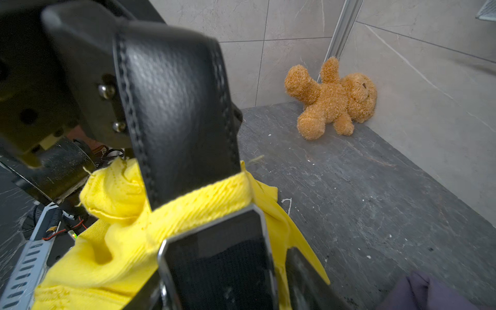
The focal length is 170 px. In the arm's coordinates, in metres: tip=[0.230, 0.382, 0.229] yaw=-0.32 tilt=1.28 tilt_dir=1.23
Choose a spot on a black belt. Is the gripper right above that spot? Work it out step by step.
Black belt: pixel (175, 107)
Where the gripper would land: (240, 254)
Error right in the picture ≈ -0.026 m
Error up in the picture ≈ 0.016 m
Picture right, in the arm's axes = (cos(yaw), sin(yaw)) = (cos(-0.32), sin(-0.32)) = (0.949, -0.315)
Picture up, in the arm's axes = (-sin(yaw), cos(yaw)) = (0.315, 0.949)
Move = error right × picture right + error up × picture up = -0.026 × (0.949, -0.315) + 0.016 × (0.315, 0.949) = (-0.020, 0.023) m
Target = tip + move = (0.230, 0.382) + (-0.020, 0.023) = (0.210, 0.405) m
Length of the move = √((-0.020)² + 0.023²) = 0.030 m
Lined up (within 0.02 m)? 0.030 ≥ 0.02, so no
